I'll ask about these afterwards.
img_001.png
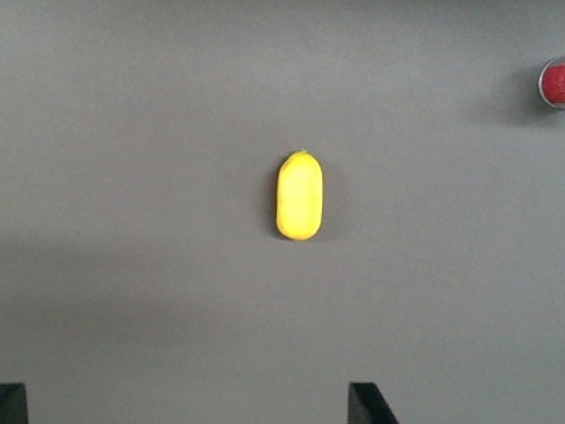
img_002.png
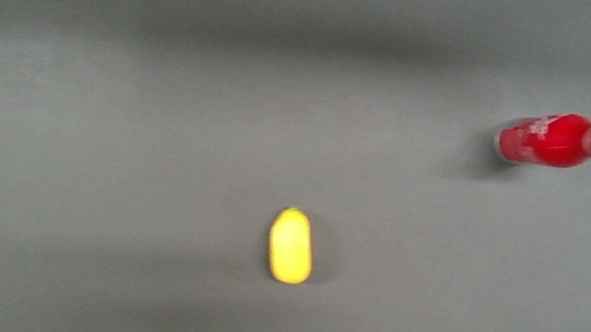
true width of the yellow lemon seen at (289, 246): 0.049 meters
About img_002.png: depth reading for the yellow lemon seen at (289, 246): 0.531 meters
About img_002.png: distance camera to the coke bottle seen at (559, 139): 0.434 meters
